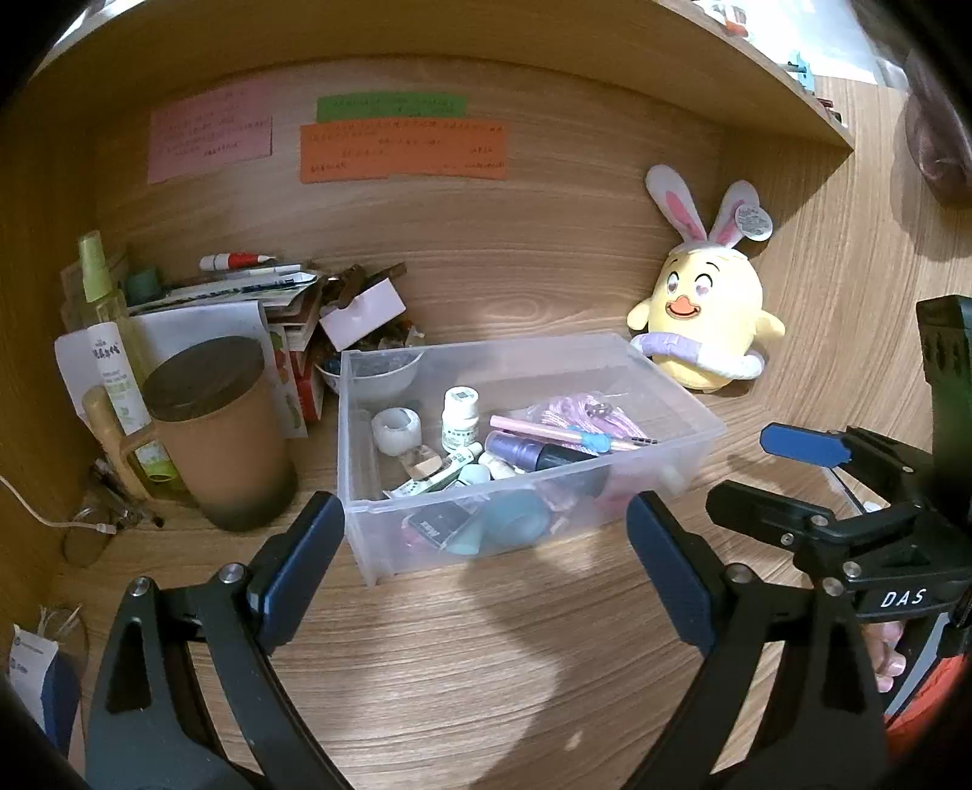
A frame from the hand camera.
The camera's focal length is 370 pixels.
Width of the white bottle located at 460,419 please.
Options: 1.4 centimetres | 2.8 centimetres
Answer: 2.8 centimetres
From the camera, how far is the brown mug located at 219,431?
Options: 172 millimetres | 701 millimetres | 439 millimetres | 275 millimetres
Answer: 172 millimetres
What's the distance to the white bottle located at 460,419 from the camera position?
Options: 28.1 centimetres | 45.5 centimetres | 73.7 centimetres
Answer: 28.1 centimetres
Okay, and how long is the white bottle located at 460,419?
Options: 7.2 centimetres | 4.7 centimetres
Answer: 4.7 centimetres
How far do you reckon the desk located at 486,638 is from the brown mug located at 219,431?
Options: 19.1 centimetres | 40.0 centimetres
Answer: 19.1 centimetres
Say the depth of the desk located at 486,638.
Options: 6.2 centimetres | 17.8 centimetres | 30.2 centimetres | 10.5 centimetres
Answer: 17.8 centimetres
